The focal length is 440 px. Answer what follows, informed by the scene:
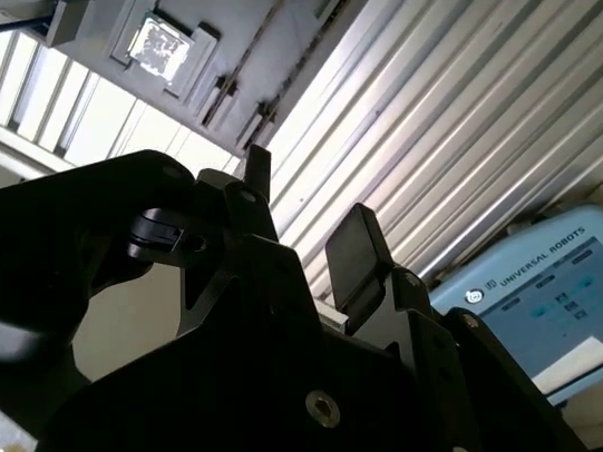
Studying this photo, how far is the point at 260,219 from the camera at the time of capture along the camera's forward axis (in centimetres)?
10.9

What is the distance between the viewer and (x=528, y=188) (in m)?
0.38

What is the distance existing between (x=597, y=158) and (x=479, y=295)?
0.15 metres

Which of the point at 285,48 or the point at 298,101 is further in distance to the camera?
the point at 298,101

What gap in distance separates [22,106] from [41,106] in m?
0.01

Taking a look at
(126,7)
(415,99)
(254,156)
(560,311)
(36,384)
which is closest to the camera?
(36,384)

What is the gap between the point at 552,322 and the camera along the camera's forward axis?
0.42 meters

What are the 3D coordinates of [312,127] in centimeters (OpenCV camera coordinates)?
(0.9, -7.8, 34.9)

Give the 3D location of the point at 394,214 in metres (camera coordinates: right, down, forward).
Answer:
(0.082, -0.010, 0.393)

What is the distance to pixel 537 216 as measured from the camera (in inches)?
15.08

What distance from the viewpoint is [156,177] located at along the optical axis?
0.10 metres

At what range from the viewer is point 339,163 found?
14.42 inches

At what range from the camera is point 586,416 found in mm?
1800

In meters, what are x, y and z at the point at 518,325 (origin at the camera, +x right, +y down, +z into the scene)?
(0.206, 0.095, 0.426)

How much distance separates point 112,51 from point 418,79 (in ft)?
0.73

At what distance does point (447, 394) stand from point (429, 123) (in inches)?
11.92

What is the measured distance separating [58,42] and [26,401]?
0.29 metres

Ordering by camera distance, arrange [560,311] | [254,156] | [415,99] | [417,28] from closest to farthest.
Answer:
[254,156], [417,28], [415,99], [560,311]

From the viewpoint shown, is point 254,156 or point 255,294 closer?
point 255,294

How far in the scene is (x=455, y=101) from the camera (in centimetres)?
34.1

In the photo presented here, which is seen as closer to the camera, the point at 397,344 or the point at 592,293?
the point at 397,344

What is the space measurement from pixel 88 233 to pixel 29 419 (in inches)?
1.40

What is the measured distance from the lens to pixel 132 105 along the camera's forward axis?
33.6cm
